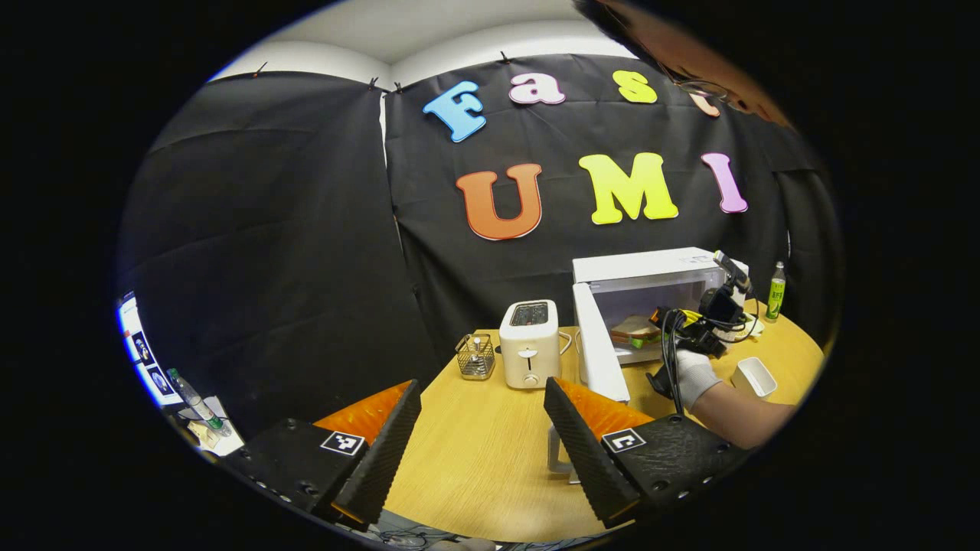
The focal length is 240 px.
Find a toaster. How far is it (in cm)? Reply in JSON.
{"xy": [528, 343], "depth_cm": 44.8}
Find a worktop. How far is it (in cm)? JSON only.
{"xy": [475, 452], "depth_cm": 31.3}
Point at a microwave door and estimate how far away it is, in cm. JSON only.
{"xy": [601, 351], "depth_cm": 21.2}
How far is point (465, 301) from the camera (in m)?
0.902
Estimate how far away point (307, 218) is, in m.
0.560
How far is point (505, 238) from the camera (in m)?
0.814
